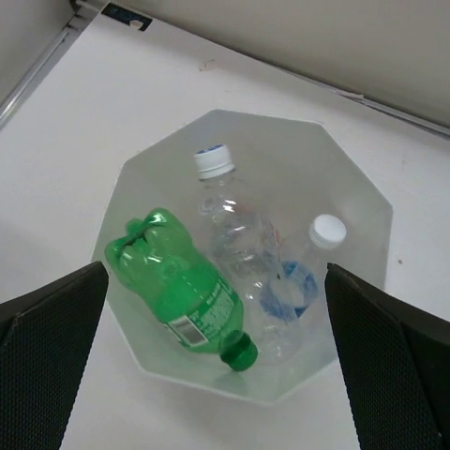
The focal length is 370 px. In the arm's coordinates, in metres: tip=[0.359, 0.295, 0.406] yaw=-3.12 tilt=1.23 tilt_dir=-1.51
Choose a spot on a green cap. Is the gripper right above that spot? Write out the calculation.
Green cap: pixel (237, 352)
Spot straight below the gripper: (246, 318)
Error right in the image ≈ -0.008 m
Error up in the image ≈ -0.028 m
Image right, in the arm's axes = (cos(yaw), sin(yaw)) = (cos(-3.12), sin(-3.12)) = (-1.000, -0.022)
Image up, in the arm's axes = (-sin(yaw), cos(yaw)) = (0.022, -1.000)
Move = error right * image right + error up * image up = -0.008 * (-1.000, -0.022) + (-0.028) * (0.022, -1.000) = (0.007, 0.028) m
New position = tip + move = (0.359, 0.295) + (0.007, 0.028) = (0.366, 0.323) m
Length of the move = sqrt(0.007^2 + 0.028^2) = 0.029 m
Lined up (within 0.02 m)? 0.029 >= 0.02, so no
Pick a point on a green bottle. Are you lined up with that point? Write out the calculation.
Green bottle: pixel (157, 262)
Spot straight below the gripper: (246, 318)
Error right in the image ≈ -0.055 m
Error up in the image ≈ 0.028 m
Image right, in the arm's axes = (cos(yaw), sin(yaw)) = (cos(-3.12), sin(-3.12)) = (-1.000, -0.022)
Image up, in the arm's axes = (-sin(yaw), cos(yaw)) = (0.022, -1.000)
Move = error right * image right + error up * image up = -0.055 * (-1.000, -0.022) + 0.028 * (0.022, -1.000) = (0.056, -0.027) m
New position = tip + move = (0.359, 0.295) + (0.056, -0.027) = (0.415, 0.268) m
Length of the move = sqrt(0.056^2 + (-0.027)^2) = 0.062 m
Lined up (within 0.02 m)? 0.062 >= 0.02, so no
